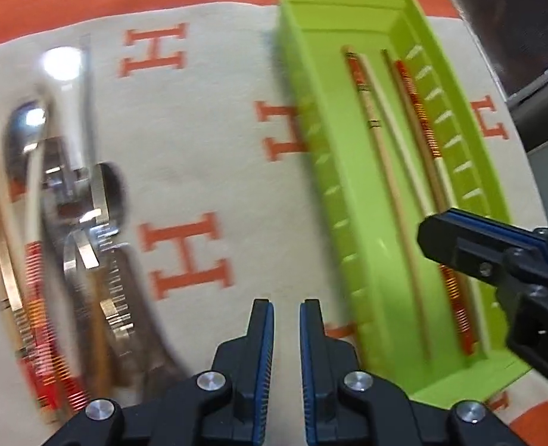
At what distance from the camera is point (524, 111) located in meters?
0.56

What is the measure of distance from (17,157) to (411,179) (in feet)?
0.84

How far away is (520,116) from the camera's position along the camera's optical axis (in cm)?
57.5

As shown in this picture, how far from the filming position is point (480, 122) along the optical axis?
0.879 feet

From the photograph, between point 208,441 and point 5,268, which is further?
point 5,268

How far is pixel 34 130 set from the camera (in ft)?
0.62

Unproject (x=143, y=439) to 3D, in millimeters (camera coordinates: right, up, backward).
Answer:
(-27, -45, -63)

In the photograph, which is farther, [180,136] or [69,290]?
[180,136]

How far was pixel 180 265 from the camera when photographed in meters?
0.20

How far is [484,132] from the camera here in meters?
0.27

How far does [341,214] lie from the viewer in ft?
0.65

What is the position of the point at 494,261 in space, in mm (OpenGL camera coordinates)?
(74, -13, -107)

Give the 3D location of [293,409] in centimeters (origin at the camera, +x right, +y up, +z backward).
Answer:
(1.0, -10.6, -19.0)

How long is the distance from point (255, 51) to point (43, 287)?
0.21 meters

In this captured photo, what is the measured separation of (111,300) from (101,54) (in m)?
0.17

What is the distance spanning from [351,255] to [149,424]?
0.15m

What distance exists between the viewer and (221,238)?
0.678 ft

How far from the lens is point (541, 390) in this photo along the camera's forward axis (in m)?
0.22

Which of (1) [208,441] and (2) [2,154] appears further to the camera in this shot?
(2) [2,154]

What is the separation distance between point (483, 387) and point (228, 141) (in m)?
0.22

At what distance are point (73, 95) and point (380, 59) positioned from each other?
0.23 m

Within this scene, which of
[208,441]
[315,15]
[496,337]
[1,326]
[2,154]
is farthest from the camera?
[315,15]

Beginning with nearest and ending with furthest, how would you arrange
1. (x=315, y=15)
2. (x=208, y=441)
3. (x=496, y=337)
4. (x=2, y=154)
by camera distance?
(x=208, y=441), (x=2, y=154), (x=496, y=337), (x=315, y=15)
